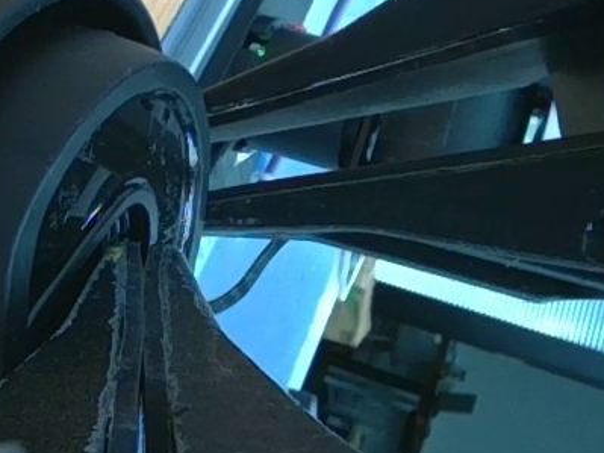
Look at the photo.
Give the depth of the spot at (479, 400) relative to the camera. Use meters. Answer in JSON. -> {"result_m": 4.62}
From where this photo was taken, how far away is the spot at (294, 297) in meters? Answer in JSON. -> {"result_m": 0.82}
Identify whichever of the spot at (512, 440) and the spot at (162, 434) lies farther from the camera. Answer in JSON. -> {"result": "spot at (512, 440)"}
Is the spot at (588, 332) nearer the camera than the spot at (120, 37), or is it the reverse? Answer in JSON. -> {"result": "spot at (120, 37)"}
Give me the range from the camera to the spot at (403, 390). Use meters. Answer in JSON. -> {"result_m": 4.83}
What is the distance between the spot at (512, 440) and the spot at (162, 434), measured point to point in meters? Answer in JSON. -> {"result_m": 4.69}
